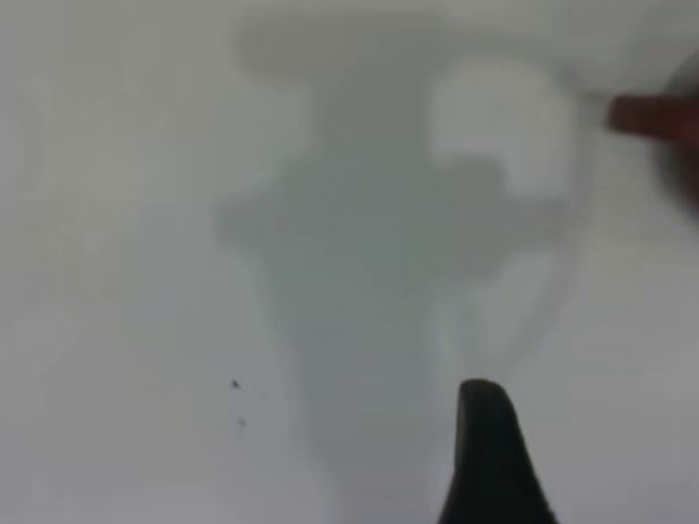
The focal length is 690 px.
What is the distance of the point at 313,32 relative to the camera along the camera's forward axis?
12.18 inches

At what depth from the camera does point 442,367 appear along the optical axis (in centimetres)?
33.6

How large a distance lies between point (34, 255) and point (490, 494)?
30.8 cm

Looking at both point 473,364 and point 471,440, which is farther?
point 473,364

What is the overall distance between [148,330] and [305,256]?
0.288ft

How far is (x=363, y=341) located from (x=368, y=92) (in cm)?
11.8

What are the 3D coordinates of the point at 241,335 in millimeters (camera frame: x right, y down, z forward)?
(-53, 37, 342)

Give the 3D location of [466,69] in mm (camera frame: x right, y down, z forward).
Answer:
(52, -85, 306)

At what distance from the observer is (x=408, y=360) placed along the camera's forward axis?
0.337 metres

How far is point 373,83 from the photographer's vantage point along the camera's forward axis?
1.021ft

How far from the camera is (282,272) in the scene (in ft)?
1.092

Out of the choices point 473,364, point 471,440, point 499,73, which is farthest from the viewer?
point 473,364

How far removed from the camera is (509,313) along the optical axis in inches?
12.87

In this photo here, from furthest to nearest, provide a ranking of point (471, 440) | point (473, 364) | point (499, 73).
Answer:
point (473, 364) > point (499, 73) > point (471, 440)

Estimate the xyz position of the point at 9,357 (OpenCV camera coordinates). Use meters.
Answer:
(-0.171, 0.048, 0.355)

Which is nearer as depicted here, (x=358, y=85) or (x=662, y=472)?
(x=358, y=85)

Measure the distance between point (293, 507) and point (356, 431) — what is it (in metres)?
0.055

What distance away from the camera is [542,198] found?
1.031 feet

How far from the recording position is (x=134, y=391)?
353 millimetres

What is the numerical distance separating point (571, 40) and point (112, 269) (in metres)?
0.236

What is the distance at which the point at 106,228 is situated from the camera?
1.103 feet

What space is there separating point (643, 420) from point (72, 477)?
0.291 meters

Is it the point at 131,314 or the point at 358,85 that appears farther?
the point at 131,314
